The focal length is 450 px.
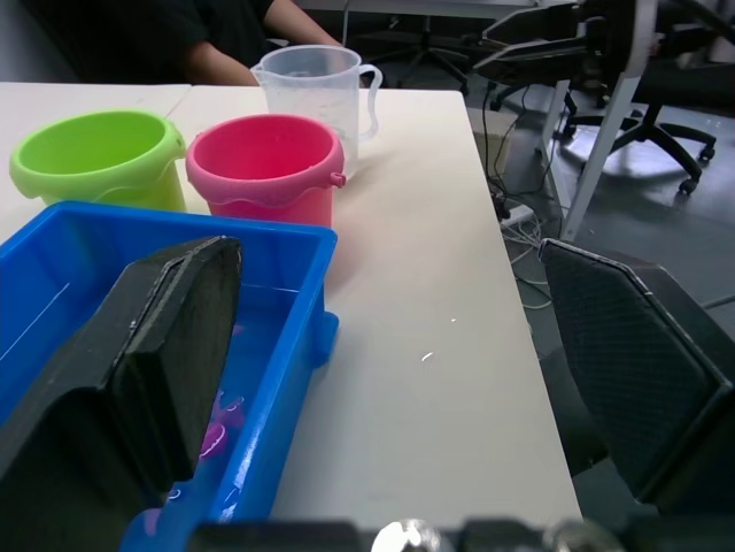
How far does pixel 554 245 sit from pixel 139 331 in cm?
7.8

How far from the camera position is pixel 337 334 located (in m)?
0.29

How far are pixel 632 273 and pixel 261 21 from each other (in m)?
1.38

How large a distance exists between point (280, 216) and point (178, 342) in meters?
0.24

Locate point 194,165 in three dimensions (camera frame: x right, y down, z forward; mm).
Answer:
(-113, -73, 296)

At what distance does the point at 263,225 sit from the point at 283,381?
0.423 ft

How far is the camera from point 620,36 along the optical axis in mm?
235

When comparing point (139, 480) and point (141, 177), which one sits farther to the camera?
point (141, 177)

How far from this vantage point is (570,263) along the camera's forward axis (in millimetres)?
87

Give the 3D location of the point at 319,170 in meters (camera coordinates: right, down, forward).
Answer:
(-0.030, -0.067, 0.289)

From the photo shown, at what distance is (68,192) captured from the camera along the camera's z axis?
0.929 ft

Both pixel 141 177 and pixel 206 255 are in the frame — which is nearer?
pixel 206 255

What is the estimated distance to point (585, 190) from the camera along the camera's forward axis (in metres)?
1.23

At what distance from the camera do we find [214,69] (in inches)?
33.26

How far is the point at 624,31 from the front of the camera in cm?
23.2

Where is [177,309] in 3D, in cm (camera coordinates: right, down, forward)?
(-2.6, 0.5, 6.2)

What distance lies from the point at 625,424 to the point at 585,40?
0.834 feet

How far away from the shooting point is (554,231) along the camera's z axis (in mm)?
1363

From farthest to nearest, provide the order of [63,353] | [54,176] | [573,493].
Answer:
[54,176], [573,493], [63,353]

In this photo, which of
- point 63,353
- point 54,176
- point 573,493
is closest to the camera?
point 63,353

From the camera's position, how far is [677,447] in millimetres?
61

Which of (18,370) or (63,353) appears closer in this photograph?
(63,353)

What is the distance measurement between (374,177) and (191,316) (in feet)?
1.29
